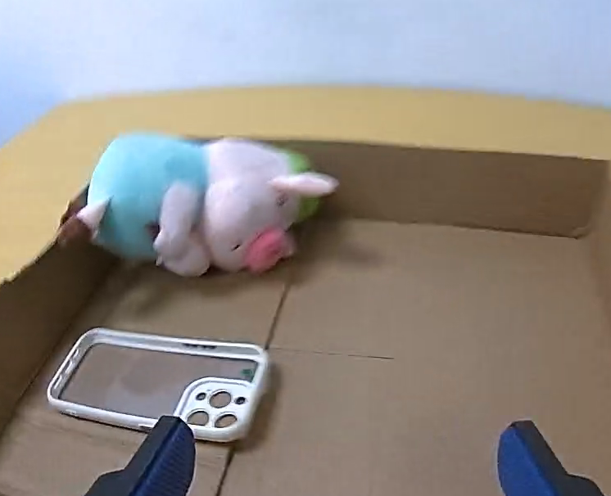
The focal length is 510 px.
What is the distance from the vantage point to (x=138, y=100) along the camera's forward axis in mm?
897

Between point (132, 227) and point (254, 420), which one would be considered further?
point (132, 227)

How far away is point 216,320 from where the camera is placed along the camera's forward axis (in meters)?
0.37

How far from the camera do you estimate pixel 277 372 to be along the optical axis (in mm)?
327

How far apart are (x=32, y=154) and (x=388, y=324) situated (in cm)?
67.1

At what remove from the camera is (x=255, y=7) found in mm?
801

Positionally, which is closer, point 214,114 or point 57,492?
point 57,492

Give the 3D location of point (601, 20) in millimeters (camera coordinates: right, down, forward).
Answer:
(490, -400, 686)

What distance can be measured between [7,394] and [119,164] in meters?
0.18

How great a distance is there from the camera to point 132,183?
34.5 centimetres

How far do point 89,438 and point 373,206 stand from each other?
0.31 meters

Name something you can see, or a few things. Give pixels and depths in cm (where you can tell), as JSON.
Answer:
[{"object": "white clear phone case", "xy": [162, 376]}, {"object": "teal-and-pink plush pig", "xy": [211, 213], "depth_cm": 36.4}]

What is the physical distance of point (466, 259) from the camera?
1.349ft

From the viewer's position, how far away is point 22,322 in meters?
0.32

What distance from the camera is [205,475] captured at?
26.3 cm

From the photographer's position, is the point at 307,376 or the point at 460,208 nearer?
the point at 307,376

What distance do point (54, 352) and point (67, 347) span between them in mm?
12

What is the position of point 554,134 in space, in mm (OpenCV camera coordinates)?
(355, -170, 652)
